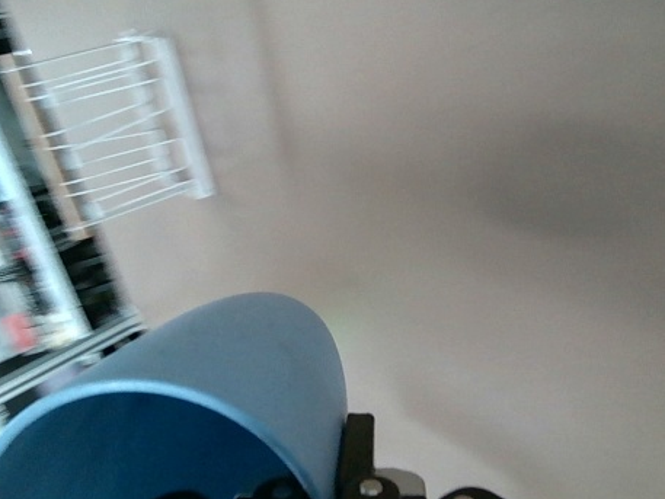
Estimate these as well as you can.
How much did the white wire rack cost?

I can't tell from the photo what the rack cost.

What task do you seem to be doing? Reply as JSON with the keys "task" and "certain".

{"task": "holding or moving a blue, cup-like object near a white rack", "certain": false}

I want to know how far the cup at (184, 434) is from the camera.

18.9 centimetres

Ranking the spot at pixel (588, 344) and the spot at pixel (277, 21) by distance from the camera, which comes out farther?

the spot at pixel (277, 21)

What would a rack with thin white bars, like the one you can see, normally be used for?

A rack like that is normally used for holding or drying things, such as dishes.

